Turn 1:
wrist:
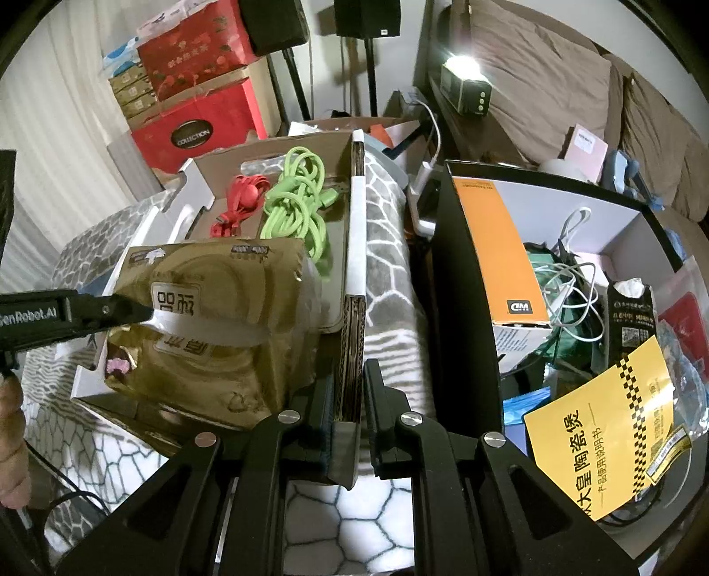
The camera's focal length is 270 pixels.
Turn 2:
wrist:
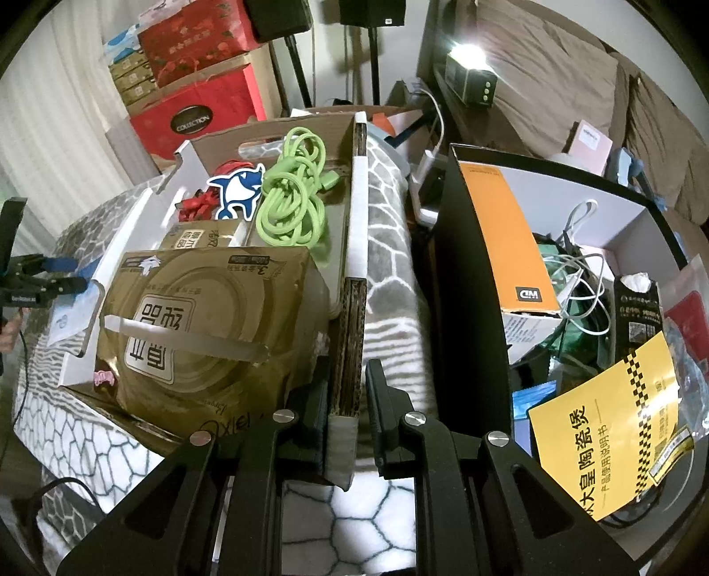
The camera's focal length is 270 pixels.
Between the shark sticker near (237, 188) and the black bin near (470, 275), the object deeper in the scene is the shark sticker.
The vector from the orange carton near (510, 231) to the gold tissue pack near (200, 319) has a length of 17 cm.
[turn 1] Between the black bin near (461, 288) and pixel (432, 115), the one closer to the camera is the black bin near (461, 288).
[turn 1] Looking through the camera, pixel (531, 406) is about 14 cm away.
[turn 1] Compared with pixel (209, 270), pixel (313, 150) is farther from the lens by 10 cm.
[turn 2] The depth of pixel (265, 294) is 10 cm.
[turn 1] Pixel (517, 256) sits 14 cm from the camera.
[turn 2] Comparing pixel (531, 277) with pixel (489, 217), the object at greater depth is pixel (489, 217).
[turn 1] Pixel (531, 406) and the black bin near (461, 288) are 10 cm apart.
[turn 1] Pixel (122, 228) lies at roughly 28 cm from the camera.
